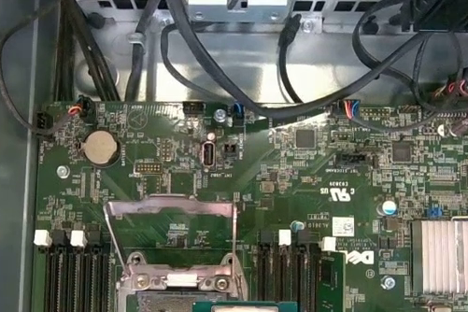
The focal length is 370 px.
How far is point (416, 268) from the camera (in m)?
0.21
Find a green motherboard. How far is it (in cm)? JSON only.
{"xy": [309, 181], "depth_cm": 22.2}
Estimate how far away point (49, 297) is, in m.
0.22
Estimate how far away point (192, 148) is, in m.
0.22
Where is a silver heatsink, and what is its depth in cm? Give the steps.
Pixel: (454, 253)
Edge pixels: (455, 220), (455, 292)
Size in the image = 292 − 220 = 72 px
Physical size ≈ 4.1 cm
Depth = focal length × physical size ÷ size in the image = 370 × 4.1 ÷ 72 = 21.1 cm
